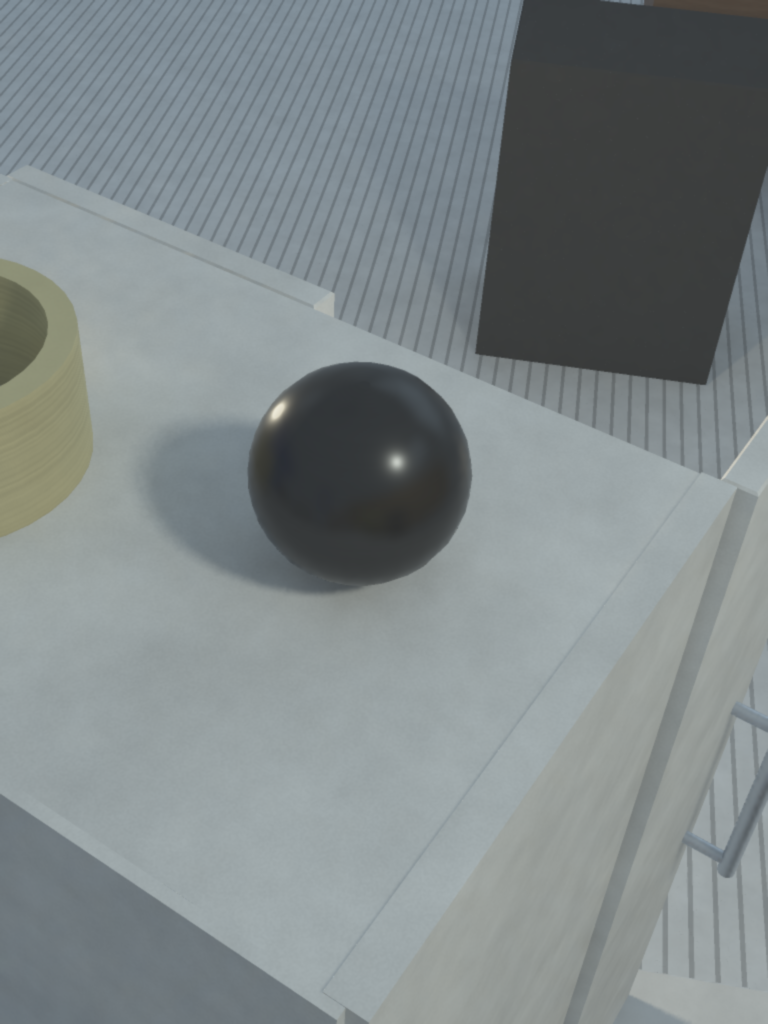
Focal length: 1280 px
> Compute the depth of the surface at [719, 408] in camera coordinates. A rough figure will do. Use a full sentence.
From the viewpoint of this photo, the surface at [719, 408] is 2589 mm away.
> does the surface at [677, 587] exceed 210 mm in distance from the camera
yes
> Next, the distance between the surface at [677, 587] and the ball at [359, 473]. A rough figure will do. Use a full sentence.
The direct distance between the surface at [677, 587] and the ball at [359, 473] works out to 127 mm.
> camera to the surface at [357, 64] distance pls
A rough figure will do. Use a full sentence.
The camera is separated from the surface at [357, 64] by 3678 mm.
